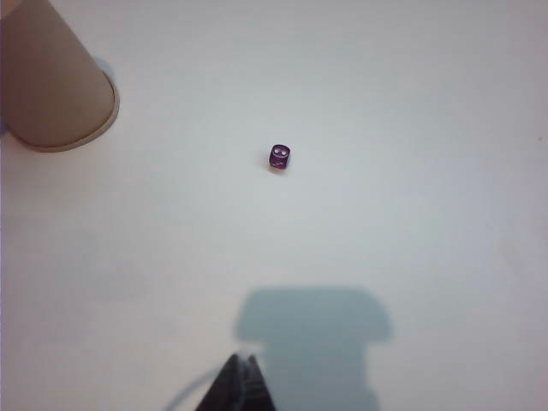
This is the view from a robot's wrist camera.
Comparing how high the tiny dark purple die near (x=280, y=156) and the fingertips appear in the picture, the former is higher.
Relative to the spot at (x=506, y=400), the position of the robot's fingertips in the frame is higher.
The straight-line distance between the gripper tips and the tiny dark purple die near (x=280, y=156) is 17 cm.
